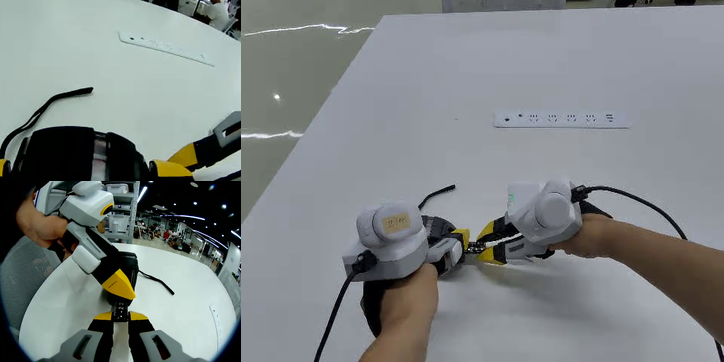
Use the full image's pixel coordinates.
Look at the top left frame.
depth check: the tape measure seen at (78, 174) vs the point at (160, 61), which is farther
point at (160, 61)
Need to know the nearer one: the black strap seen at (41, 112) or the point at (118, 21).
black strap seen at (41, 112)
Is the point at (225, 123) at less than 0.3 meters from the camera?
yep
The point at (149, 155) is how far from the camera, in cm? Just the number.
19.8
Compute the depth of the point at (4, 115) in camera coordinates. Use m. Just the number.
0.174
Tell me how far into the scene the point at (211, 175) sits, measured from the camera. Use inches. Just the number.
7.8
